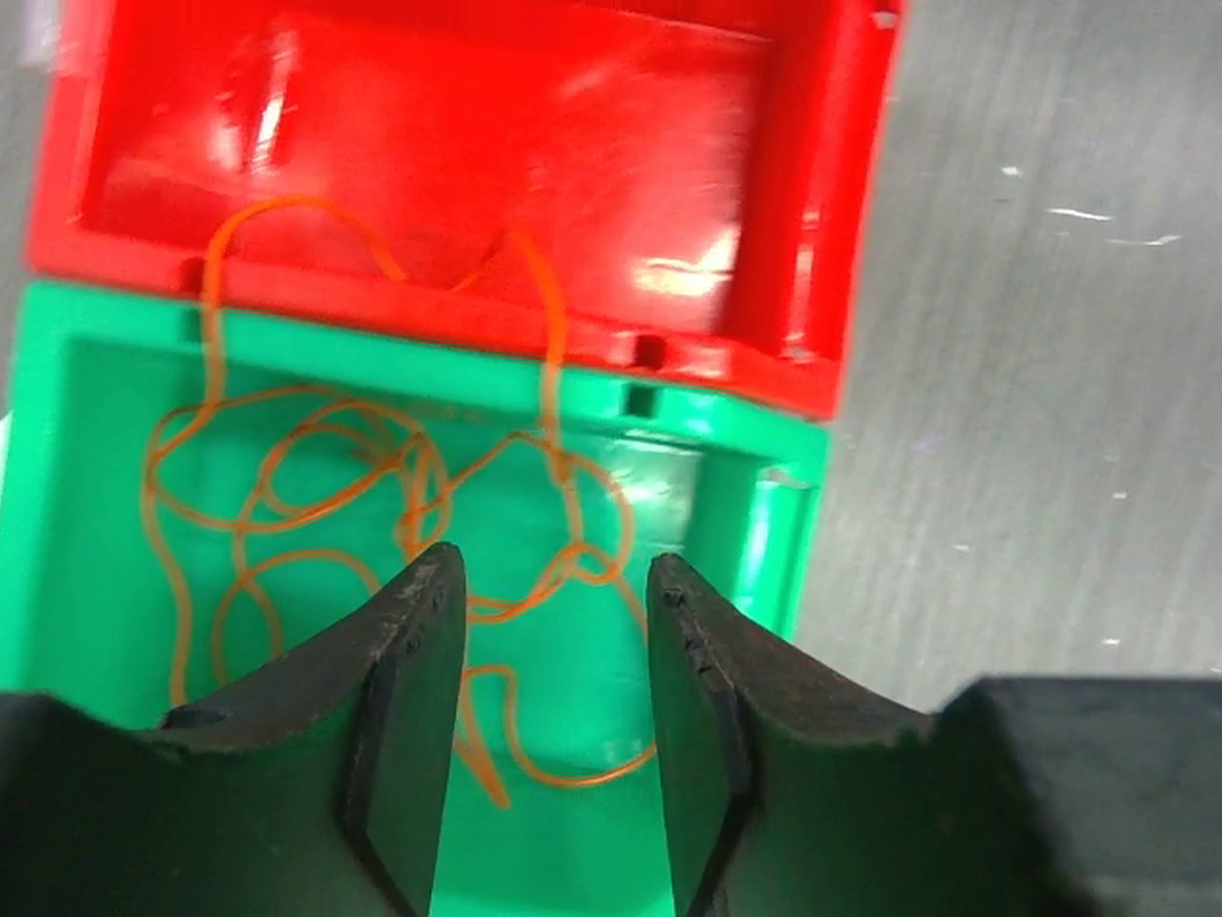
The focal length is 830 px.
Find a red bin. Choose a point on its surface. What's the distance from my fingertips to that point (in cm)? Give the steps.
Where the fingertips would meet: pixel (550, 562), depth ~ 14.9 cm
Red bin: pixel (640, 128), depth ~ 23.8 cm
Forward = object depth - fingertip depth = 23.8 - 14.9 = 8.9 cm
Right of the fingertips ~ 2.5 cm
Down from the fingertips ~ -11.5 cm
Straight-line distance = sqrt(forward**2 + right**2 + down**2) = sqrt(8.9**2 + 2.5**2 + (-11.5)**2) = 14.8 cm
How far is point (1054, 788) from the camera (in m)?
0.032
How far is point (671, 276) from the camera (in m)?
0.241
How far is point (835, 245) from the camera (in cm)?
20.5
